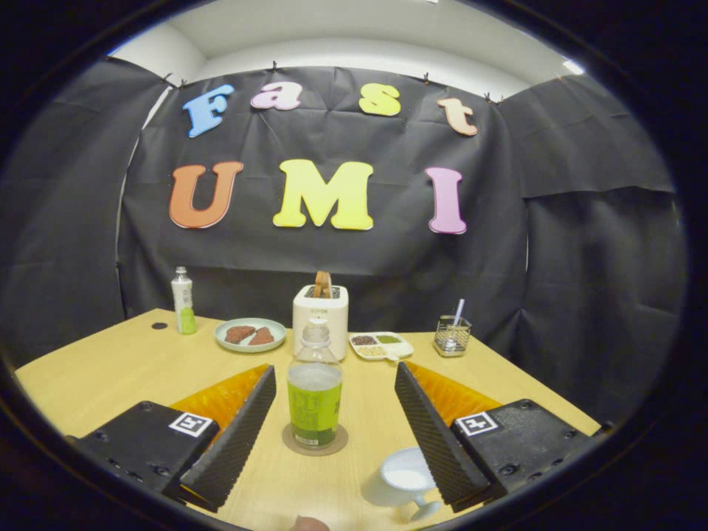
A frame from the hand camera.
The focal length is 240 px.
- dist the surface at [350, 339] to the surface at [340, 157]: 72.8 centimetres
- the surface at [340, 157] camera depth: 81.2 centimetres
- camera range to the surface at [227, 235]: 75.0 centimetres
